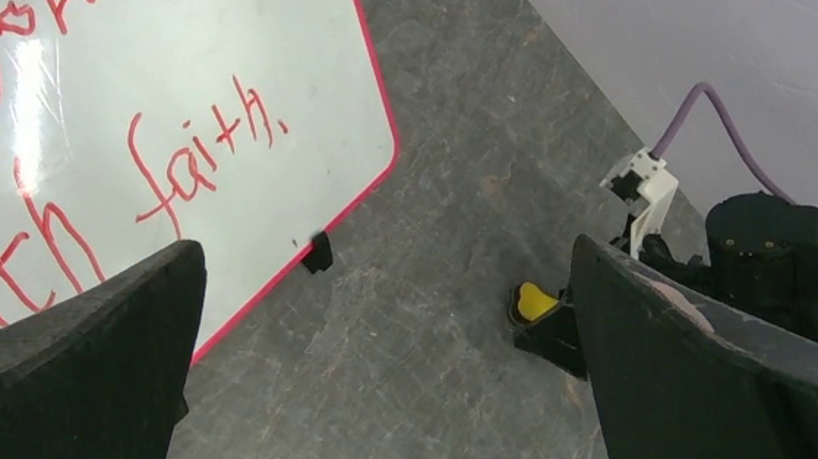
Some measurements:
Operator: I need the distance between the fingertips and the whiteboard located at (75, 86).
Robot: 10.1 in.
